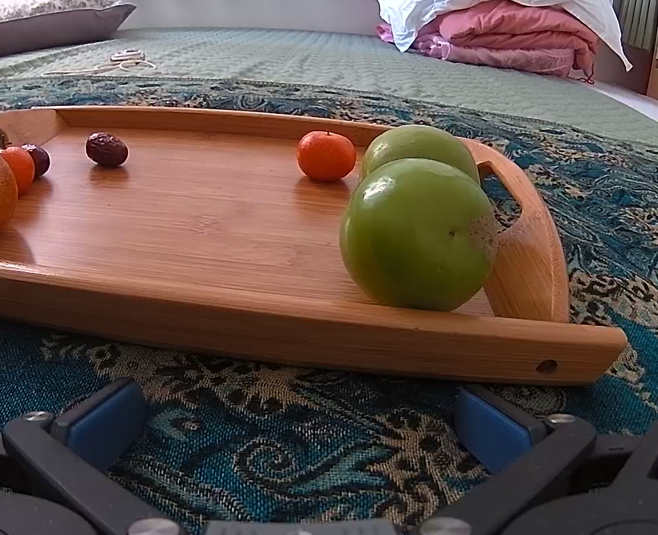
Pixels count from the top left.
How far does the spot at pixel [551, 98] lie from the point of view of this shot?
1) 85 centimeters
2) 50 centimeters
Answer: 1
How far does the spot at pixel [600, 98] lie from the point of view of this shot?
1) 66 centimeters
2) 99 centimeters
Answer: 2
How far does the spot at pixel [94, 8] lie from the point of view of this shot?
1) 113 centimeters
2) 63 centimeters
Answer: 1
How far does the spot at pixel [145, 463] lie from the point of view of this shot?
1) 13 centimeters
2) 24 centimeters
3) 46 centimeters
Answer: 1
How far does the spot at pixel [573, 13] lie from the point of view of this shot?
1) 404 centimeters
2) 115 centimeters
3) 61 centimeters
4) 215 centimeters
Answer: 2
